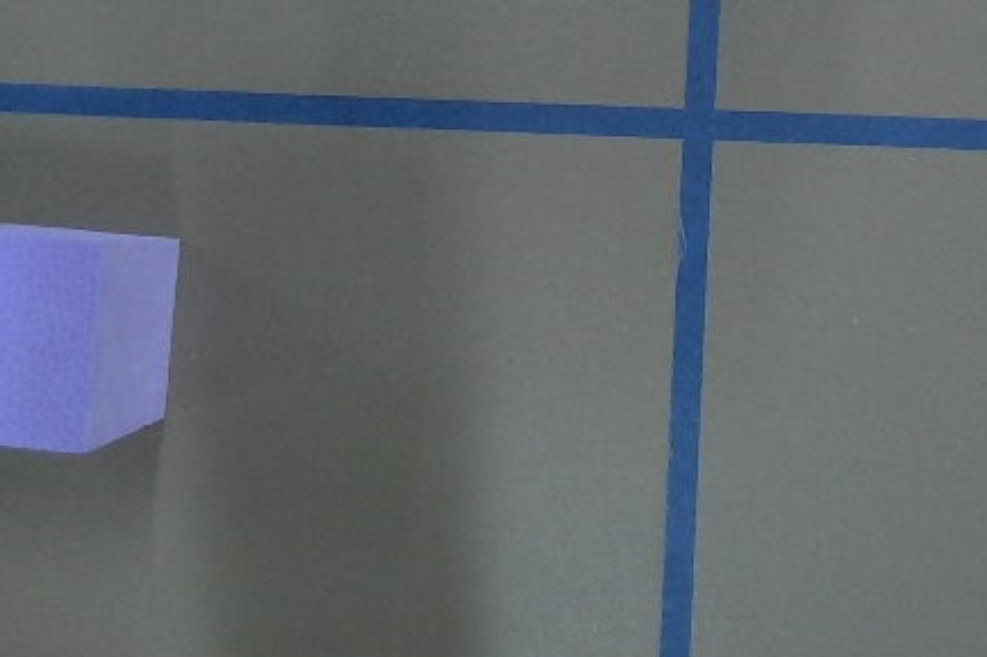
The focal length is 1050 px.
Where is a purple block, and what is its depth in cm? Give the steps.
Location: (30, 330)
Edge pixels: (20, 446), (38, 228)
Size in pixels = sqrt((38 - 20)^2 + (446 - 228)^2) = 219 px
Physical size: about 6.1 cm
Distance from the camera = focal length * physical size / size in pixels = 1050 * 6.1 / 219 = 29.2 cm
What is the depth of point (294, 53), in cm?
35.3
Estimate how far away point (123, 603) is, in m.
0.356
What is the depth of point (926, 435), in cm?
34.5
